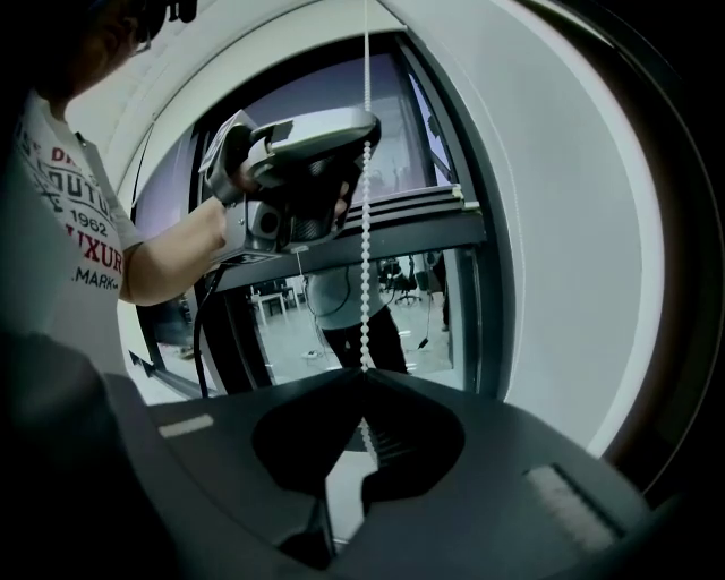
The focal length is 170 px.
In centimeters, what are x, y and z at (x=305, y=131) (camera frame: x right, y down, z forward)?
(-4.2, -10.7, 9.1)

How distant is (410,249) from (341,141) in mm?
274

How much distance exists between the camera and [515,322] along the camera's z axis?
0.896 feet

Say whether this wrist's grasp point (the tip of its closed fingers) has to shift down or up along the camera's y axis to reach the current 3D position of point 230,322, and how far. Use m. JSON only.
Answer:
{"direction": "down", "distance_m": 0.089}

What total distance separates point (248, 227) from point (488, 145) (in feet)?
1.390

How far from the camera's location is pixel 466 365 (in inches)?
19.64

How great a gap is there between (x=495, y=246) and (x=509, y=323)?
15.6cm

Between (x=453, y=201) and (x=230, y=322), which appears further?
(x=230, y=322)

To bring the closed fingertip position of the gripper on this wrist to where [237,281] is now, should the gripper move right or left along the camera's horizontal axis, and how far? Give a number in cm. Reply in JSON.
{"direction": "left", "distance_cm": 37.4}

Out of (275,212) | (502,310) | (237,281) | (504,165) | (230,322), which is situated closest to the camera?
(275,212)

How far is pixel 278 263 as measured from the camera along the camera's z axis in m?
0.403

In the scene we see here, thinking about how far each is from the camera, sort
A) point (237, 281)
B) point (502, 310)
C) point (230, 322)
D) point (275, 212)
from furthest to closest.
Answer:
point (230, 322) > point (237, 281) > point (502, 310) > point (275, 212)

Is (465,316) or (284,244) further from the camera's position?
(465,316)

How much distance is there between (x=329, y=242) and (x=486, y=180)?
0.350m

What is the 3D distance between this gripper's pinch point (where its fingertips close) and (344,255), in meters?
0.293

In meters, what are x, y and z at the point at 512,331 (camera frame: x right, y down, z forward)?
(0.296, 0.091, 0.279)

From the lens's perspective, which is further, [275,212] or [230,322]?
[230,322]

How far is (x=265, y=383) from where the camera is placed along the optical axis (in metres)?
0.653

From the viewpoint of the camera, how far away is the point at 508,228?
260 millimetres

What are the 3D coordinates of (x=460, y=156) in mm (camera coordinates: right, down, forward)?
(198, -273, 283)

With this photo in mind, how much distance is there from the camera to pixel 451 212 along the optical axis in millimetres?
318

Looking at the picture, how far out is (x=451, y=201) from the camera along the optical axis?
30.7cm

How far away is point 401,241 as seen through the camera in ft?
1.133

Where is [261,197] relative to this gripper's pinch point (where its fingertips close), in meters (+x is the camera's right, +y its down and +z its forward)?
(-0.083, -0.129, 0.017)

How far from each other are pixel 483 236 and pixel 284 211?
36.5 cm

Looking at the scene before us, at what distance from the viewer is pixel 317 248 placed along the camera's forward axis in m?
0.378

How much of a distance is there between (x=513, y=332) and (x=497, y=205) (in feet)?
0.827
